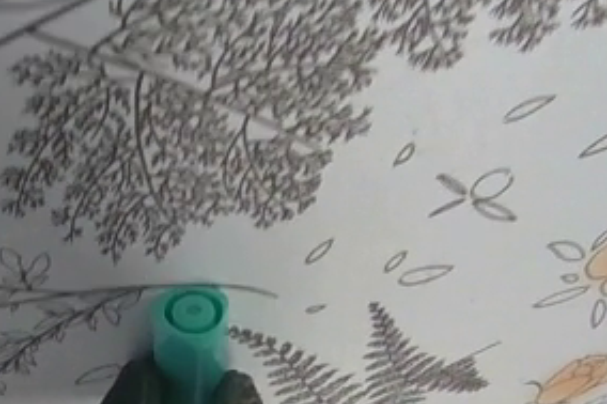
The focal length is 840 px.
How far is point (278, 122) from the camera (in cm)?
11.5
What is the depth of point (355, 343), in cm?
15.9
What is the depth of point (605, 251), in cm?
15.6
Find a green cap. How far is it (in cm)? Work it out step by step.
Pixel: (191, 313)
Endpoints: (159, 366), (227, 366)
Span in pixels = 227 - 159 = 68 px
True span ≈ 1.1 cm
Distance = focal length * true span / span in pixels = 840 * 1.1 / 68 = 13.6 cm
